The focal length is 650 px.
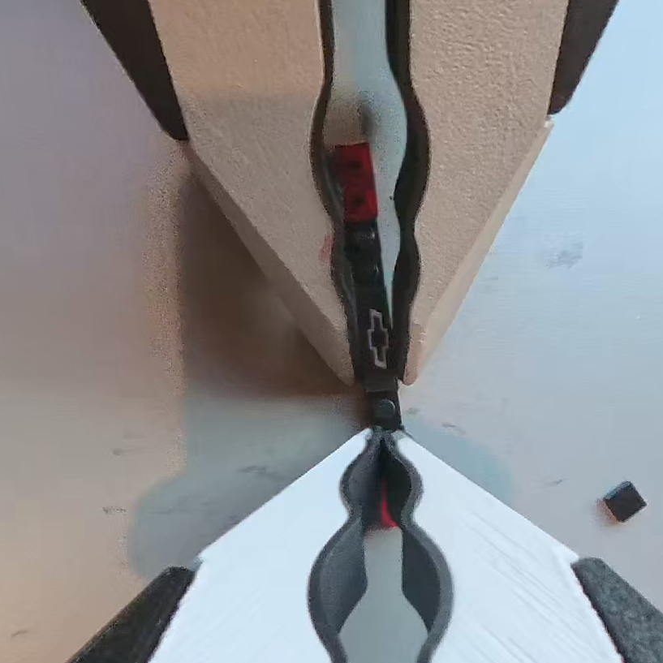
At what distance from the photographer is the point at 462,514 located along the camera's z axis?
10.2cm

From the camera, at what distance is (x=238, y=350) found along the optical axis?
0.164 m

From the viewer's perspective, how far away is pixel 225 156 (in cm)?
12.2

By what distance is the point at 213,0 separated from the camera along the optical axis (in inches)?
4.38

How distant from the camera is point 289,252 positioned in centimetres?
13.0

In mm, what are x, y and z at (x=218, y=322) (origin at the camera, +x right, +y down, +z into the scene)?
(-26, 0, 166)

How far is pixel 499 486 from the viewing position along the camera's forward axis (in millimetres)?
159

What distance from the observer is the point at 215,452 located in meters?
0.159

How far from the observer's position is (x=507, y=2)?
0.111 metres

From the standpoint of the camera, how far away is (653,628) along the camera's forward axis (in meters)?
0.075
